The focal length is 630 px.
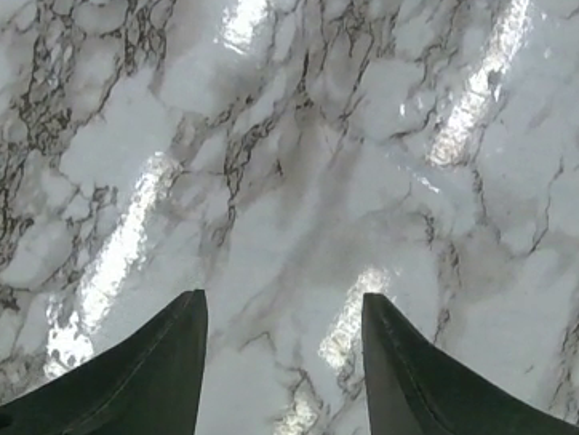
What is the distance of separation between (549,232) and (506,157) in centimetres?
4.8

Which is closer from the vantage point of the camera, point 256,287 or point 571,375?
point 256,287

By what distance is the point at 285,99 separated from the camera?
0.309 metres

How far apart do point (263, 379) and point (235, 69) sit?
0.156 m

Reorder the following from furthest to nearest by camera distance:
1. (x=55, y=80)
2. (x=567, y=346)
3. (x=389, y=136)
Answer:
(x=567, y=346) → (x=389, y=136) → (x=55, y=80)

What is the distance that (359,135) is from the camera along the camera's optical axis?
1.034 feet

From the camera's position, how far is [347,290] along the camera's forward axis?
1.057ft

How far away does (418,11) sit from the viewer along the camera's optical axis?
312mm

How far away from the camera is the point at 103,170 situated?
30.3 centimetres

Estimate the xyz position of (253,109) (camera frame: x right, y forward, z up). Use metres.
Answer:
(-0.017, 0.308, 0.053)

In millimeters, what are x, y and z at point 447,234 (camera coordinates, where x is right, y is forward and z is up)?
(83, 325, -9)

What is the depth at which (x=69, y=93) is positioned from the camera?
298 millimetres

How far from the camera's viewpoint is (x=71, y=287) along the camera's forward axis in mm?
307

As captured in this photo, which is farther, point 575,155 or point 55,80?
point 575,155

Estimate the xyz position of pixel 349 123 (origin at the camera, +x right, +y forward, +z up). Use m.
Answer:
(0.030, 0.314, 0.047)

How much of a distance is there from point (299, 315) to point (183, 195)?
0.277ft

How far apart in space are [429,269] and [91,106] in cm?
18.7

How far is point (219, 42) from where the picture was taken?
0.303m

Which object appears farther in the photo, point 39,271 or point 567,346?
point 567,346

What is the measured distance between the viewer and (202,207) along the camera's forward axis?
31.0cm

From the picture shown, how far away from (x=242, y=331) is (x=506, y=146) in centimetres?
16.7

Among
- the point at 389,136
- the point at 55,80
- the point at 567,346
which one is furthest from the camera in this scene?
the point at 567,346

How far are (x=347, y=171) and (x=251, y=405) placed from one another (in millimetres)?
130
